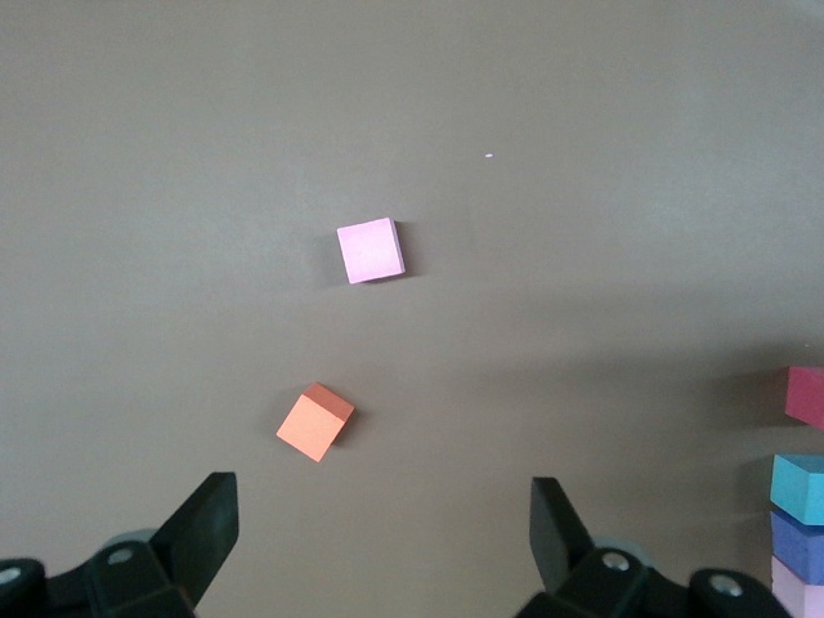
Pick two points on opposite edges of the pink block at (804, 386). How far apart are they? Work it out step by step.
Actual size ≈ 6.2 cm
Endpoints: (804, 367), (804, 421)
Size in the image = 421 - 367 = 54 px
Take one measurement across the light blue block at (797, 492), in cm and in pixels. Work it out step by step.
Actual size ≈ 7.3 cm
Endpoints: (797, 455), (797, 519)
Size in the image = 519 - 455 = 64 px
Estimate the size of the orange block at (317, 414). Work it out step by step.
Actual size ≈ 7.7 cm
Endpoints: (297, 447), (333, 392)
Size in the image = sqrt((333 - 297)^2 + (447 - 392)^2) = 66 px
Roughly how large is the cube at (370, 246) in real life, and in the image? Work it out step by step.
Actual size ≈ 6.2 cm
Endpoints: (365, 223), (377, 279)
Size in the image = sqrt((377 - 365)^2 + (279 - 223)^2) = 57 px
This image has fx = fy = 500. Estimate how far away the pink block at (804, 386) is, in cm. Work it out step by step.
Depth = focal length * actual size / size in the image = 500 * 6.2 / 54 = 57.4 cm
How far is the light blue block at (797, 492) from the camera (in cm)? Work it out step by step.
Depth = focal length * actual size / size in the image = 500 * 7.3 / 64 = 57.0 cm
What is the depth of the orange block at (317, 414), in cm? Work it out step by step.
Depth = focal length * actual size / size in the image = 500 * 7.7 / 66 = 58.3 cm
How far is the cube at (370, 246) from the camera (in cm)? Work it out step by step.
Depth = focal length * actual size / size in the image = 500 * 6.2 / 57 = 54.4 cm
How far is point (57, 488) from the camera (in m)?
0.66
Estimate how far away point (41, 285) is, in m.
0.63
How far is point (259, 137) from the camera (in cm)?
60.2
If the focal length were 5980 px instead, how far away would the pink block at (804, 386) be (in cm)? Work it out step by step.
Depth = focal length * actual size / size in the image = 5980 * 6.2 / 54 = 686.6 cm
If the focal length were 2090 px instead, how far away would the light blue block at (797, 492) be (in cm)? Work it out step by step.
Depth = focal length * actual size / size in the image = 2090 * 7.3 / 64 = 238.4 cm
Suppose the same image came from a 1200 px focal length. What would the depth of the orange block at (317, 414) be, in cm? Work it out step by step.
Depth = focal length * actual size / size in the image = 1200 * 7.7 / 66 = 140.0 cm
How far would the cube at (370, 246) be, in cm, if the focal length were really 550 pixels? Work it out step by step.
Depth = focal length * actual size / size in the image = 550 * 6.2 / 57 = 59.8 cm
